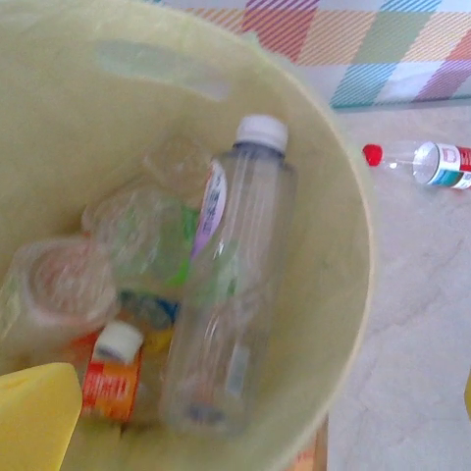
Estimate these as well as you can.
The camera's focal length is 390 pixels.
Turning the image 90 degrees counterclockwise, in which half would the bin at column 75, row 83 land, top or bottom? Format: JSON
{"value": "bottom"}
If a hook dragged the bin at column 75, row 83 horizontally until it lined up with the picture's centre, would it move left or right? Format: JSON
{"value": "right"}
